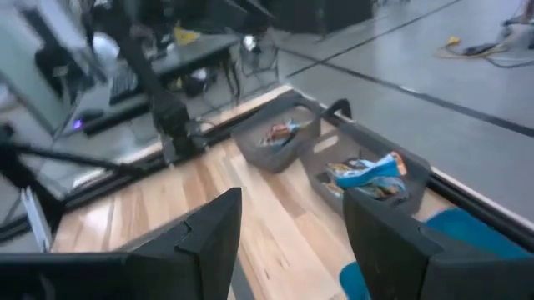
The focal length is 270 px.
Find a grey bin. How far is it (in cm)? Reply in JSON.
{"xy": [289, 107], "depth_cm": 75.0}
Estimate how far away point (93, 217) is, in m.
0.66
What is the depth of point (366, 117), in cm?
219.3
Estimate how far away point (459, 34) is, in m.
2.98
